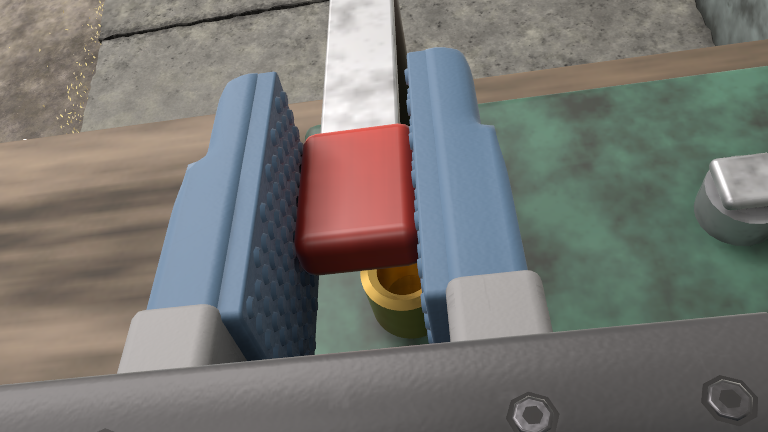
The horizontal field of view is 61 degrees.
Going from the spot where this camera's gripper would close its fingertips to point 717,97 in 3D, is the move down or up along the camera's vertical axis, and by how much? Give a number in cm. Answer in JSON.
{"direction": "up", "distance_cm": 2.9}

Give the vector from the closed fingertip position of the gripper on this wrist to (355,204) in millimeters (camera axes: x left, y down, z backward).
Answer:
(0, 14, 18)

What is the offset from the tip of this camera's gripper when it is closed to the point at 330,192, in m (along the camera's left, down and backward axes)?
(0.005, 0.011, 0.015)

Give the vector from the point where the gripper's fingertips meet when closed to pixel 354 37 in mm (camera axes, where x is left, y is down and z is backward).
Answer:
(2, -26, -22)

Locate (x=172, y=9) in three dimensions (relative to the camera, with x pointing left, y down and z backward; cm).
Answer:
(55.5, -54.1, -171.6)

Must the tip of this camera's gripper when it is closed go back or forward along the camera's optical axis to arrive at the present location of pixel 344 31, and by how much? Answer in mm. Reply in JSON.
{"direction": "forward", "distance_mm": 24}

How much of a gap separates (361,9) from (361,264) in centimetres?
7.6

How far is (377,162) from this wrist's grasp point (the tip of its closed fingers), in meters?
0.014

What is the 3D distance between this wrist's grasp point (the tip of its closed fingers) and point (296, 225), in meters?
0.026

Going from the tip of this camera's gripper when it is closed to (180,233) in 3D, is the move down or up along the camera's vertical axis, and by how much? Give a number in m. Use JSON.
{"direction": "down", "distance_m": 0.018}

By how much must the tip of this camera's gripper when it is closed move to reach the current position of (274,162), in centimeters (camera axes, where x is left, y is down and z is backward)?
(1.3, 0.7, 2.4)

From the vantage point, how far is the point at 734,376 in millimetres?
61

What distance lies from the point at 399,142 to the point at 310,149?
0.056ft

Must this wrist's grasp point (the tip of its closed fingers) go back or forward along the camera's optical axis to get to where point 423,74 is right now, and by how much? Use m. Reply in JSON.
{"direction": "back", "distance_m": 0.021}

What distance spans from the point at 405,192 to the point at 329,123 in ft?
0.094

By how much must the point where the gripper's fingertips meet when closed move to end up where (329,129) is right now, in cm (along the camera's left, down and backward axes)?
(0.6, -0.2, -0.1)

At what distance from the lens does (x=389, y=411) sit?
6.4 cm

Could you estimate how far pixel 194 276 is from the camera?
3.44 inches

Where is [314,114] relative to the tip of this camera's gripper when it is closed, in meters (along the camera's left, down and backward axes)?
(0.034, -0.042, -0.240)

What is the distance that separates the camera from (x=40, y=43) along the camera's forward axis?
1.752 metres
